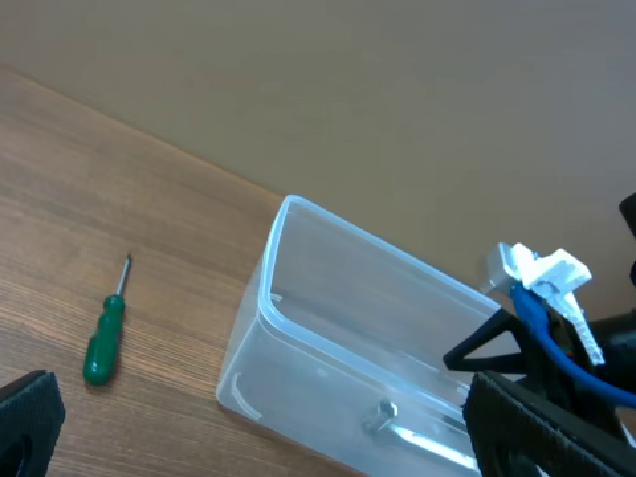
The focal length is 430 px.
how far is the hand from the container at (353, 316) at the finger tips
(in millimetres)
Approximately 359 mm
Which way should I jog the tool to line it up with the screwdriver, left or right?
Left
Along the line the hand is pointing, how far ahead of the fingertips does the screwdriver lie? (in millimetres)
Approximately 141 mm
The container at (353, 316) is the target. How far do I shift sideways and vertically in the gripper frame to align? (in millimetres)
Right 87 mm / down 192 mm
